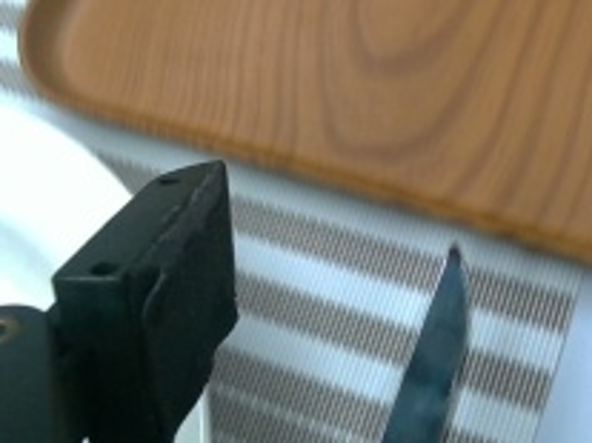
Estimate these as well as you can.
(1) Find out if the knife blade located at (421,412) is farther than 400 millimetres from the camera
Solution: No
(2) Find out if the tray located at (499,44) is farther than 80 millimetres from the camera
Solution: Yes
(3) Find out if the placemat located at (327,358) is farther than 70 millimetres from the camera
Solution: Yes
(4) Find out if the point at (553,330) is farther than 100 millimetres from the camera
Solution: Yes
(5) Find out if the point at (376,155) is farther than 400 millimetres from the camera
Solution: No
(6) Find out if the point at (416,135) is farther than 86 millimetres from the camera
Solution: Yes
